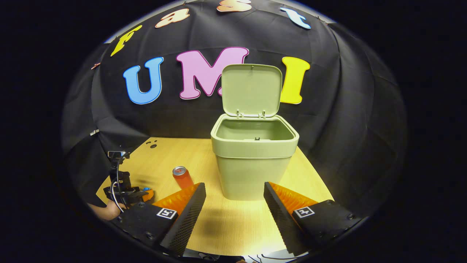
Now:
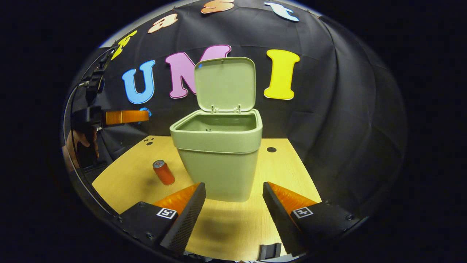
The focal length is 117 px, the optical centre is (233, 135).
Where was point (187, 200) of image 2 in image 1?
on the gripper
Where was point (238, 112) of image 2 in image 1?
[263, 117]
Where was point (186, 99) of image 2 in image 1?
[198, 100]
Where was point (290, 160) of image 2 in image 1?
[298, 159]
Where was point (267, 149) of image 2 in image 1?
hidden
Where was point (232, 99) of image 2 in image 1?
[258, 104]
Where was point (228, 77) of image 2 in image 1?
[256, 84]
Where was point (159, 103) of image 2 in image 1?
[165, 104]
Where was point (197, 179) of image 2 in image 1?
[232, 183]
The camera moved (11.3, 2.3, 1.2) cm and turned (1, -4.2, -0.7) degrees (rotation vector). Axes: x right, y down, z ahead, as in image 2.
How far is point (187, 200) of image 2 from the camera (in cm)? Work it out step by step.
Match in image 1: it moves with the camera, so can't triangulate
Depth by eye ≈ 9.2 cm
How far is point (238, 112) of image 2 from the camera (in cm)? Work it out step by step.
Match in image 1: (263, 117)
Lens distortion: small
With the camera's turn undone = (263, 117) rotated by (-1, 4.2, 0.7) degrees = (272, 119)
Parallax in x = 272 - 238 = 34 px
Pixels from centre = 272 - 233 = 39 px
Depth = (focal length * move right - pixels from centre * move ahead) / parallax = (117 * 11.3 - 39 * 1.2) / 34 = (1322.1 - 46.8) / 34 = 1275.3 / 34 = 37.5 cm
